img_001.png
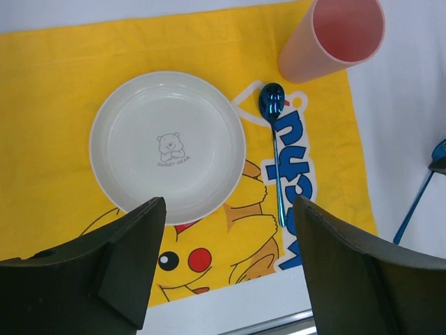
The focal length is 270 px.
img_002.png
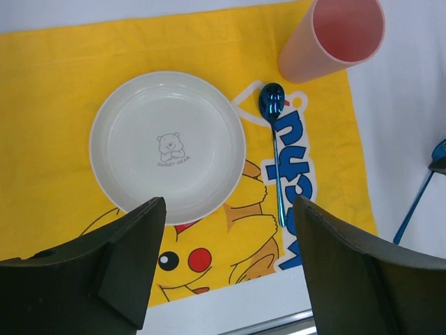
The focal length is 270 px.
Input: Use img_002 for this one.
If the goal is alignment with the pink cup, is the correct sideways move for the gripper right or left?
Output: right
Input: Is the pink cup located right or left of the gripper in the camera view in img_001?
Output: right
